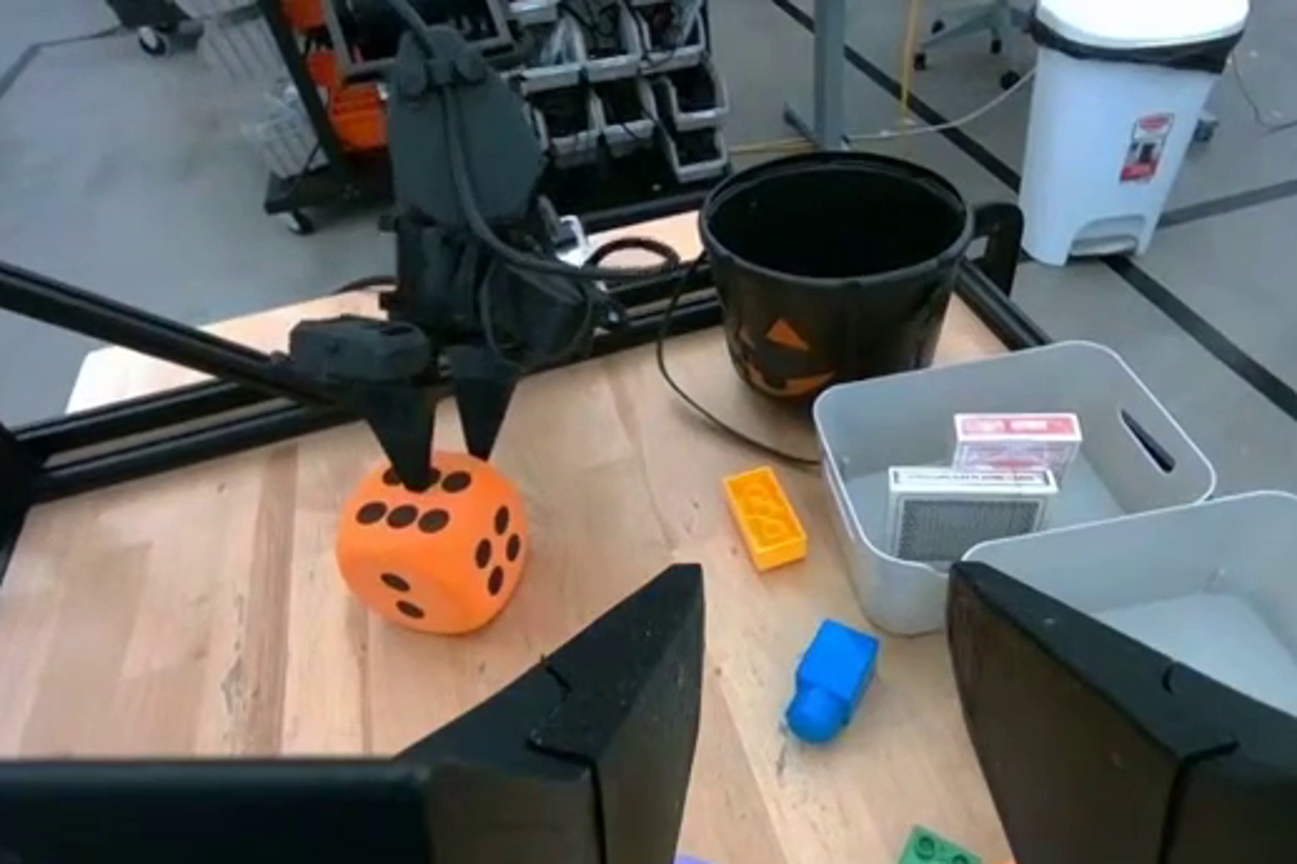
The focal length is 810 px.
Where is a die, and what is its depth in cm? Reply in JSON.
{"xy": [431, 547], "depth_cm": 43.2}
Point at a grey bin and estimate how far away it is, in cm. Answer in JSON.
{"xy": [882, 416], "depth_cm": 50.6}
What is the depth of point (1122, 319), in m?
1.994
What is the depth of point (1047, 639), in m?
0.078
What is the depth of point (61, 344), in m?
2.025
